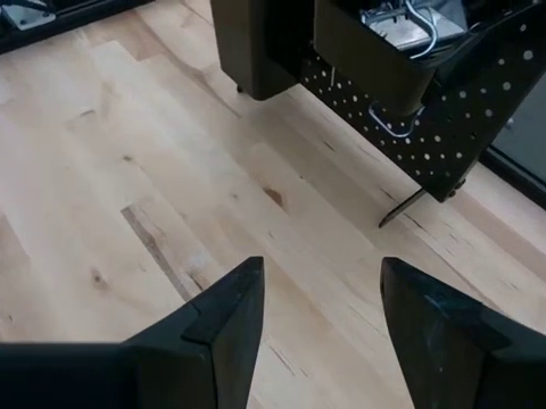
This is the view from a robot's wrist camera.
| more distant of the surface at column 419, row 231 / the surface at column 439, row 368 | the surface at column 419, row 231 |
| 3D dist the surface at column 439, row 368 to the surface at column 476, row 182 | 40.0 cm |
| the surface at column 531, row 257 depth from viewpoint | 36.1 cm |
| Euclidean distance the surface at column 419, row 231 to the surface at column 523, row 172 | 14.9 cm |
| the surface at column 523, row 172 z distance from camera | 40.1 cm |
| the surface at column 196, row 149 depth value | 43.0 cm |
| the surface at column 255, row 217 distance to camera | 38.2 cm |
